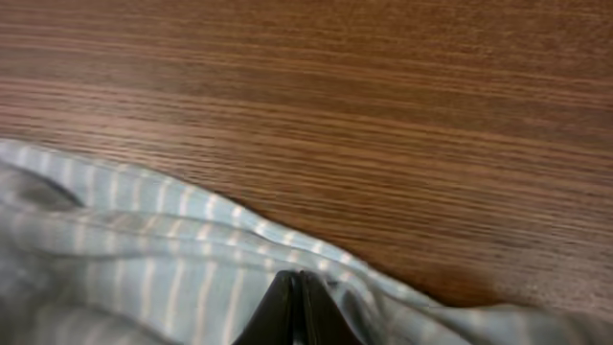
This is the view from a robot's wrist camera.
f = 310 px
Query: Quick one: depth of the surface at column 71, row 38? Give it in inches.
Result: Around 5.1 in.
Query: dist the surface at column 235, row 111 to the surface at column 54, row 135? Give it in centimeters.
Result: Around 7.6 cm.
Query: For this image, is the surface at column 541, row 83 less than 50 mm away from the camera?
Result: No.
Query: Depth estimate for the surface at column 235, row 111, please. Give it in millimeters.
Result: Around 119 mm.
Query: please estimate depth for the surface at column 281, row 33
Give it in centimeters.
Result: Around 12.2 cm.
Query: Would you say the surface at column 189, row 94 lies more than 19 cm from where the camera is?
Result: No.
